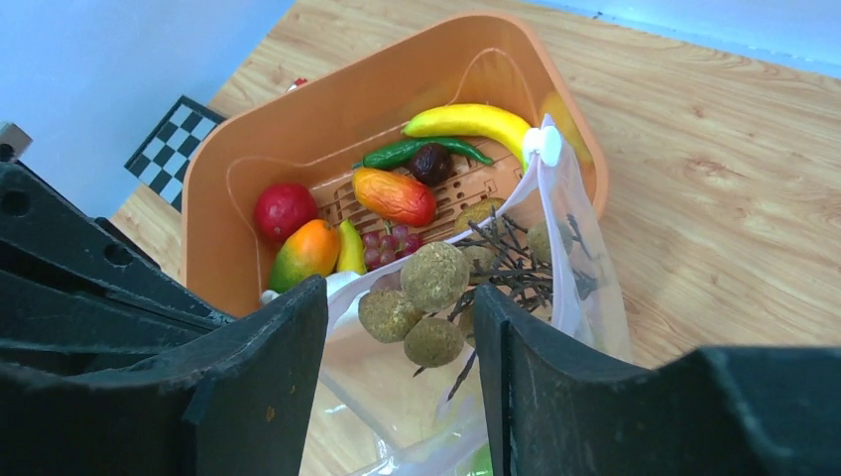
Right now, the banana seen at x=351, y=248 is 33 centimeters from the gripper tips.
